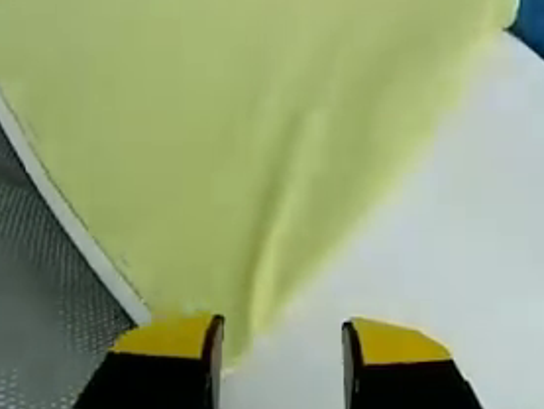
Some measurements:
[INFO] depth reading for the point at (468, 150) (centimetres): 18.7
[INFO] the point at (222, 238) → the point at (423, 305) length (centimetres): 9.4
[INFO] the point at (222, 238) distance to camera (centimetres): 18.5
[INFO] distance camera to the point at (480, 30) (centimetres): 19.1
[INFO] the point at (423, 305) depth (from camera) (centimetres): 17.3
